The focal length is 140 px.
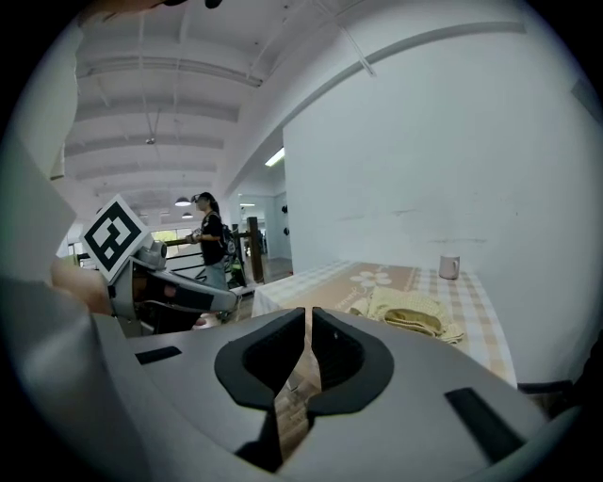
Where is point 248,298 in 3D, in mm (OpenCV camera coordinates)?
(-960, 979, 2114)

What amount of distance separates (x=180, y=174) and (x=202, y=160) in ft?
3.343

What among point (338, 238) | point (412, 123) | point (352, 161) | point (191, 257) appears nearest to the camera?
point (412, 123)

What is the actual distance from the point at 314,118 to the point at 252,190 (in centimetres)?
414.2

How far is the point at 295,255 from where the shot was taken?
4.264 ft

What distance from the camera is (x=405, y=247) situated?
2.011 feet

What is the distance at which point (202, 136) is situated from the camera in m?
2.735

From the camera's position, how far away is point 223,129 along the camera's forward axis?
2.737m

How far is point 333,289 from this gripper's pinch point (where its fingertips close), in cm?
45.0

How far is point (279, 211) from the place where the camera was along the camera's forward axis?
4935mm

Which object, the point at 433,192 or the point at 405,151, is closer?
the point at 433,192

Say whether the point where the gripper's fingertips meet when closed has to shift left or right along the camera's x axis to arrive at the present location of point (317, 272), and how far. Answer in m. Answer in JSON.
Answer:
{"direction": "right", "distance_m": 0.059}

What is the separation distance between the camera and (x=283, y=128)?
51.06 inches

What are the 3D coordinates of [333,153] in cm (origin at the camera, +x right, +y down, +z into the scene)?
(17.1, -56.9, 86.5)

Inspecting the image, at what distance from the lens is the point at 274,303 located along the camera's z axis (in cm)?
45.1

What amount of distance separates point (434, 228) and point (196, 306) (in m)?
0.791

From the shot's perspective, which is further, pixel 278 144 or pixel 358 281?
pixel 278 144

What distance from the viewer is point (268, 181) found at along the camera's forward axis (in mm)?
4714

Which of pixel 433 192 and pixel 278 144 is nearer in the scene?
pixel 433 192

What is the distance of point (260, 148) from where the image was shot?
1.663m

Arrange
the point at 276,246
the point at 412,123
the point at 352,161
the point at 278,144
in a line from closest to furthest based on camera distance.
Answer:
the point at 412,123, the point at 352,161, the point at 278,144, the point at 276,246

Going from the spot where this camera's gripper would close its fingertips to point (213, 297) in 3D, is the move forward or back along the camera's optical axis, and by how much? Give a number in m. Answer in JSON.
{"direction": "forward", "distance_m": 0.033}

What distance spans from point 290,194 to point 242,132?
2.033 metres

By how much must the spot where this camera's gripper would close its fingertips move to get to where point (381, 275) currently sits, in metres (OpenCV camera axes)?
(0.342, 0.114, 0.490)

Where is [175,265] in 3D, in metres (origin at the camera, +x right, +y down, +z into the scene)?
(-2.481, 0.497, 2.096)

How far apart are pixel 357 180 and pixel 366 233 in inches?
12.42

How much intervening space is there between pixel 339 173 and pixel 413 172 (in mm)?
437
